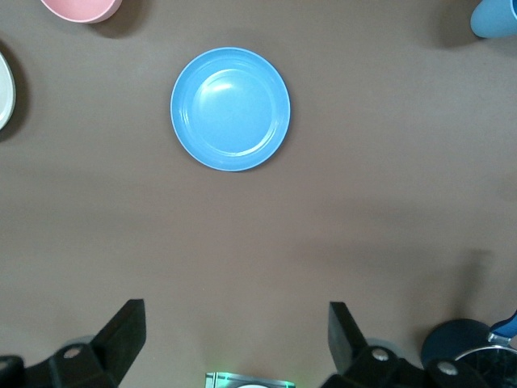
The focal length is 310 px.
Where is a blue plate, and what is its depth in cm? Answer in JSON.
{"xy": [230, 109], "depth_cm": 53.5}
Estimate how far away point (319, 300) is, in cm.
61.8
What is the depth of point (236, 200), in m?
0.577
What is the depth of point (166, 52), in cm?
52.2
